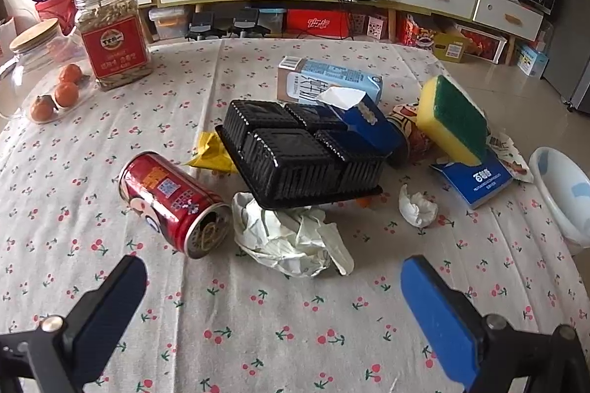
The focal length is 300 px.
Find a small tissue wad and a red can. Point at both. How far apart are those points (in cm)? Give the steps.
Small tissue wad: at (418, 207), depth ≈ 24.5 cm
Red can: at (175, 204), depth ≈ 19.9 cm
Gap across the image ≈ 19.5 cm
Depth gap = 24.5 - 19.9 = 4.6 cm
Total distance = sqrt(gap across the image^2 + depth gap^2) = sqrt(19.5^2 + 4.6^2) = 20.0 cm
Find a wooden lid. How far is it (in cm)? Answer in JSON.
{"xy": [34, 34], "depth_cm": 28.6}
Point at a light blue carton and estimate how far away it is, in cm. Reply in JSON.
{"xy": [329, 79], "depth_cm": 32.1}
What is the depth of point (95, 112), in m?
0.356
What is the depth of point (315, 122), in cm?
25.0
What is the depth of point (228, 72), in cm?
41.0
